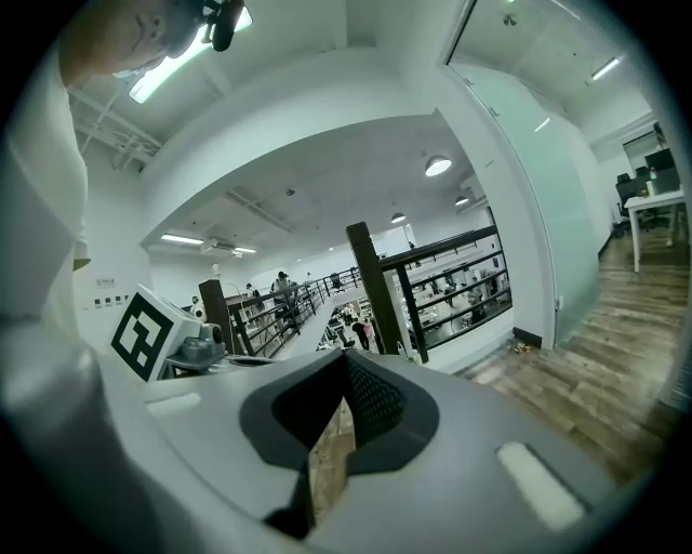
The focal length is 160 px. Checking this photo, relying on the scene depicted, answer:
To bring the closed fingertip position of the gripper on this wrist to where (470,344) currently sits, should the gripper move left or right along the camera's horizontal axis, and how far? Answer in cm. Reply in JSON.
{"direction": "right", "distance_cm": 100.2}

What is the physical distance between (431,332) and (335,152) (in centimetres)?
560.3

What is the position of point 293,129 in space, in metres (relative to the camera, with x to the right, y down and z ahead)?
(-0.457, -1.216, 1.111)

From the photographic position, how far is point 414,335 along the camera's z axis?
1.156 metres

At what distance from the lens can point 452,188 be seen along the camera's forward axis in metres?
4.999

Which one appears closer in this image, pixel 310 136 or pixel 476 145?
pixel 476 145

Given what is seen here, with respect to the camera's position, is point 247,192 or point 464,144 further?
point 247,192

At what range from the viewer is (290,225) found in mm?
5190

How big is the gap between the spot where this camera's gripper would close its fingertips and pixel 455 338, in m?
1.527

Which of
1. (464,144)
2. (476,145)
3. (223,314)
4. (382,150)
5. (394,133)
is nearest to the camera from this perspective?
(476,145)

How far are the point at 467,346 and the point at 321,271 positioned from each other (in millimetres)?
5017

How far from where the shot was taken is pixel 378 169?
12.280 ft

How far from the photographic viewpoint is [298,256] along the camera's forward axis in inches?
212.12

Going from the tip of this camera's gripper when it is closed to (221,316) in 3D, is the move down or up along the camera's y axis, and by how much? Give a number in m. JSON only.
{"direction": "down", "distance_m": 0.353}

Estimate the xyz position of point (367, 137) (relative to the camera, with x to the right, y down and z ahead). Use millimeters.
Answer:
(395, -2575, 2655)

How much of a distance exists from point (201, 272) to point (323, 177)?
15.202 feet

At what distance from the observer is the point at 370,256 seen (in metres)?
1.104

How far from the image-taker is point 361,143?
9.114ft

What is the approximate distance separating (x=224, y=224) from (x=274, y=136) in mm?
3988

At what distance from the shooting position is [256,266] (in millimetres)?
5439

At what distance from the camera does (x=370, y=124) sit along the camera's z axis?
1162 mm

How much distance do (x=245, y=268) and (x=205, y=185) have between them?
16.215ft

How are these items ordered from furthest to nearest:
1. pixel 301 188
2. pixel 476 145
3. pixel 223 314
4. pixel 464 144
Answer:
1. pixel 301 188
2. pixel 223 314
3. pixel 464 144
4. pixel 476 145

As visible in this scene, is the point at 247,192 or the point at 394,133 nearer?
the point at 394,133

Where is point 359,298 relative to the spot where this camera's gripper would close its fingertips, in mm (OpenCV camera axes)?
(499, 1003, 6120)

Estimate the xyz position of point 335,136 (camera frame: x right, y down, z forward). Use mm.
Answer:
(-98, -1194, 1221)

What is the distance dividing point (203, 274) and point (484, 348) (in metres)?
6.469
